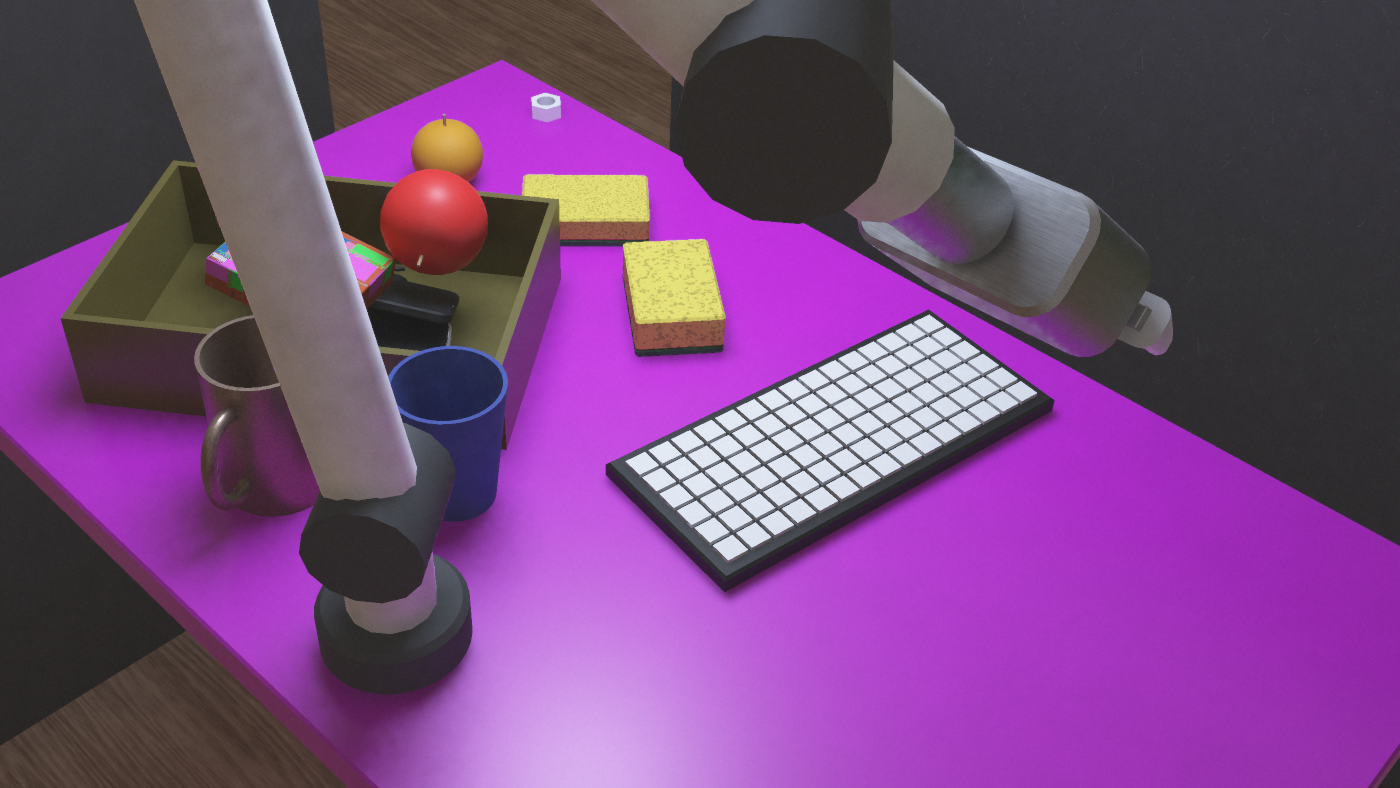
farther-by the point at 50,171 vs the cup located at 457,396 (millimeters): 528
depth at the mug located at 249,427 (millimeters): 953
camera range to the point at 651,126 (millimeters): 3007
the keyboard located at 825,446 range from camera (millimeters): 1051
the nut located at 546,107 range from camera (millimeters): 1384
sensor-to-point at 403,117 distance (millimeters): 1388
